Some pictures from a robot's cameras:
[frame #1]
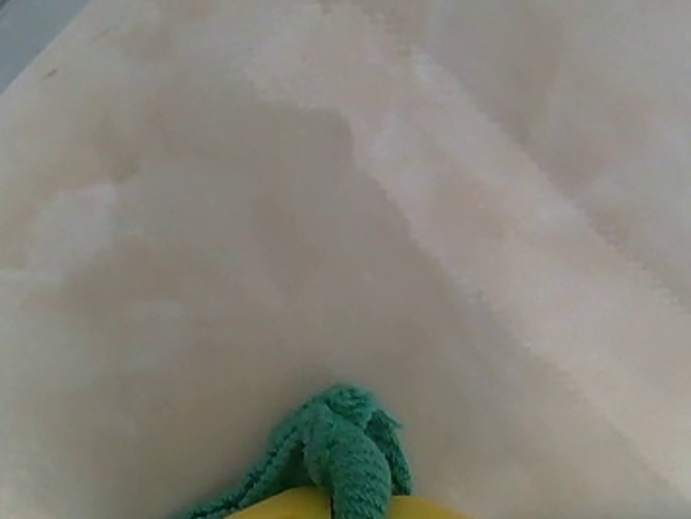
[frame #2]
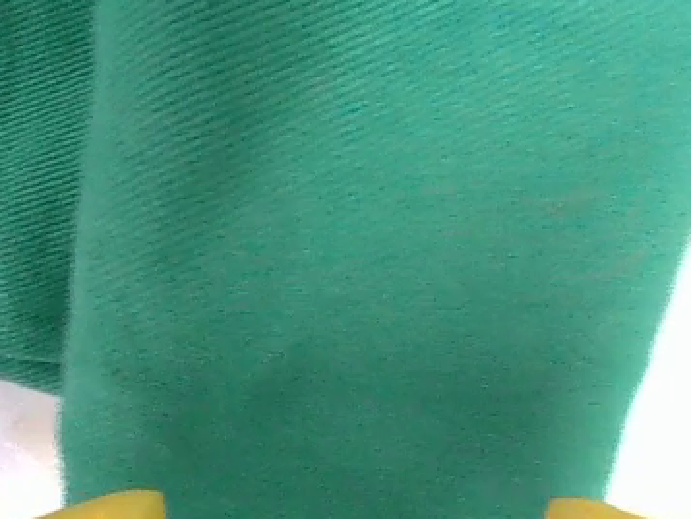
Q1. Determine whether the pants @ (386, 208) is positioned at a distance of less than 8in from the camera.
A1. yep

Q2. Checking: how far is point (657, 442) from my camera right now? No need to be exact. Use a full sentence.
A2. The depth of point (657, 442) is 6in.

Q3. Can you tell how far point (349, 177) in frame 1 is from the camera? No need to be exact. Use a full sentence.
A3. Point (349, 177) in frame 1 lies at roughly 4in from the camera.

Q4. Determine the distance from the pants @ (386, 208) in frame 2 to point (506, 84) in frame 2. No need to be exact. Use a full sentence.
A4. The pants @ (386, 208) in frame 2 and point (506, 84) in frame 2 are 1in apart.

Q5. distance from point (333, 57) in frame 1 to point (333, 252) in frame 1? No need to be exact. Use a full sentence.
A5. The Euclidean distance from point (333, 57) in frame 1 to point (333, 252) in frame 1 measures 1in.

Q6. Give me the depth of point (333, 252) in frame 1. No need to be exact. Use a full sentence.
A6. By my estimate, point (333, 252) in frame 1 is 4in from the camera.

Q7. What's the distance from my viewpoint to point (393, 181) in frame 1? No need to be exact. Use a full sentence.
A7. In camera coordinates, point (393, 181) in frame 1 has a depth of 4in.

